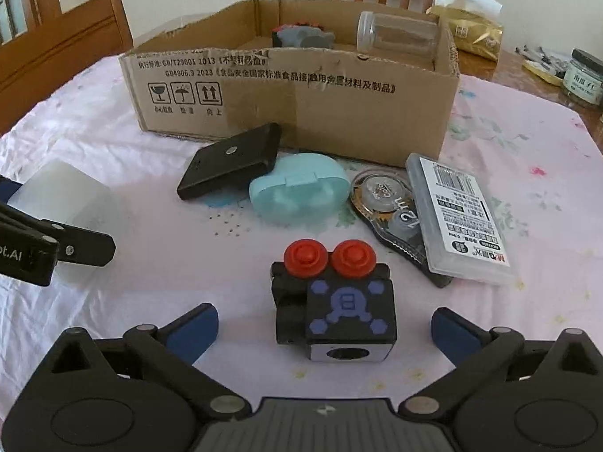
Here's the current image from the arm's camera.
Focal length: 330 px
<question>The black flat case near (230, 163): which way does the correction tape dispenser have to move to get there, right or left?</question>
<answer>left</answer>
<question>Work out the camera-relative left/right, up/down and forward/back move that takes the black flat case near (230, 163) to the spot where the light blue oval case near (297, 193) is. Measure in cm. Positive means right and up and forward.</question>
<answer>[+4.2, -2.0, -1.1]</answer>
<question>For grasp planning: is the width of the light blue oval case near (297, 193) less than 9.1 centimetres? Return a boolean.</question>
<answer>True</answer>
